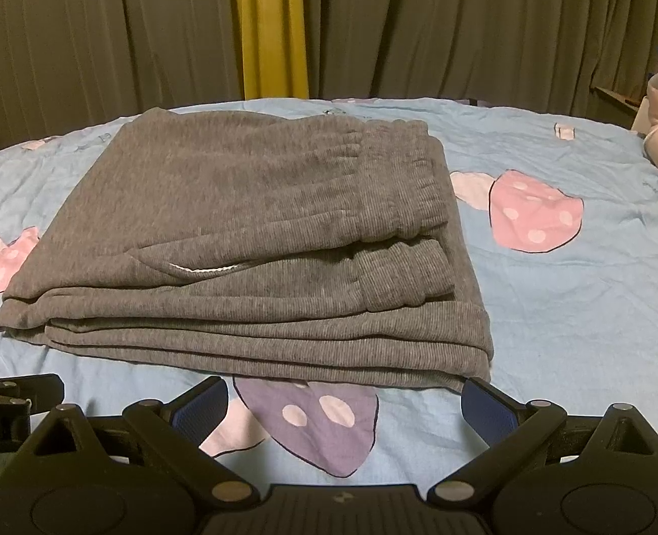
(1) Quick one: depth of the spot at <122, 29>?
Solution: 38.5 inches
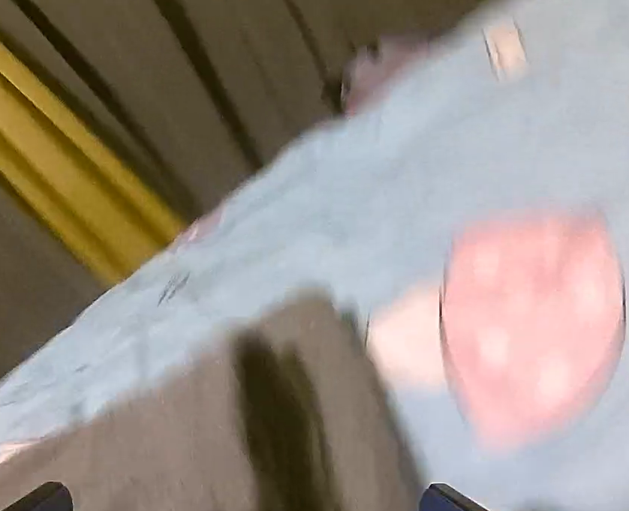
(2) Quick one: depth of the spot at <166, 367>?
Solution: 15.7 inches
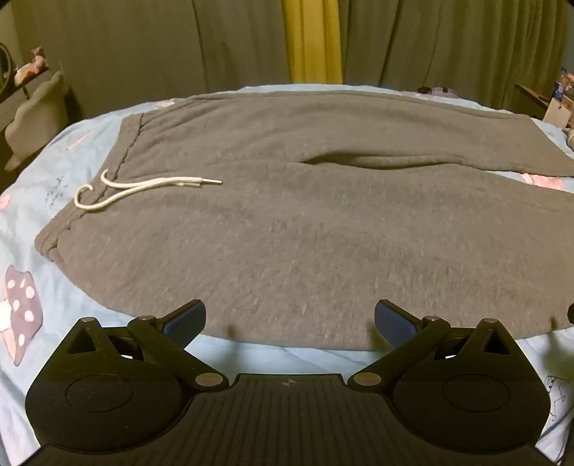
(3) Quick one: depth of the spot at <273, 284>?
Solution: 8.6 inches
